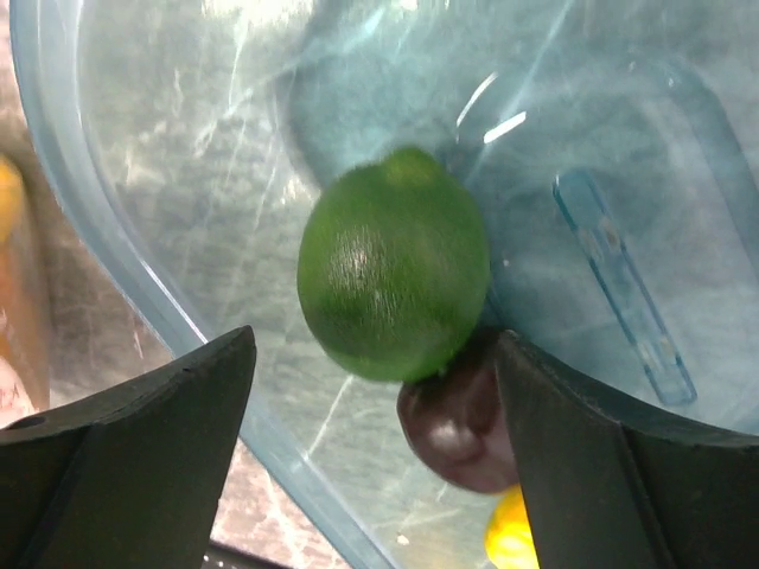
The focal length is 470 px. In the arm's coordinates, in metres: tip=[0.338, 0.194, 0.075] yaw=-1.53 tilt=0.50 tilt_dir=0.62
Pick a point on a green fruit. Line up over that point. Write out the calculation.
Green fruit: at (394, 266)
Going straight down, the gripper lands at: (371, 339)
Gap right in the picture ≈ 0.007 m
Gap up in the picture ≈ 0.026 m
Picture right, in the arm's axes = (cos(yaw), sin(yaw)) = (cos(-1.53), sin(-1.53)) = (0.041, -0.999)
Picture up, in the arm's axes = (-sin(yaw), cos(yaw)) = (0.999, 0.041)
Move = gap right · picture right + gap up · picture up = 0.007 · (0.041, -0.999) + 0.026 · (0.999, 0.041) = (0.026, -0.006) m
Target = tip + move = (0.338, 0.194) + (0.026, -0.006) = (0.364, 0.188) m
Length of the move = √(0.026² + (-0.006)²) = 0.027 m
Already lined up (within 0.02 m)? 0.027 ≥ 0.02, so no
